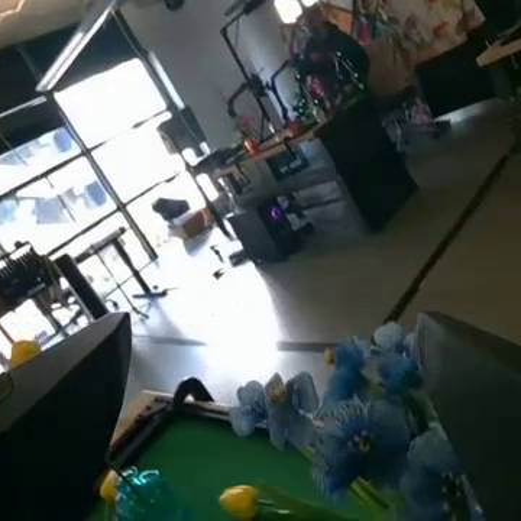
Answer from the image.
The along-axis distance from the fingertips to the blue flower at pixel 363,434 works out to 3.8 centimetres.
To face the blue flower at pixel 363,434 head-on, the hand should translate 3.3 centimetres to the right and 6.3 centimetres down.
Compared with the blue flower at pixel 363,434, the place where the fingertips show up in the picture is higher.
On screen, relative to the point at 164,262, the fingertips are lower.
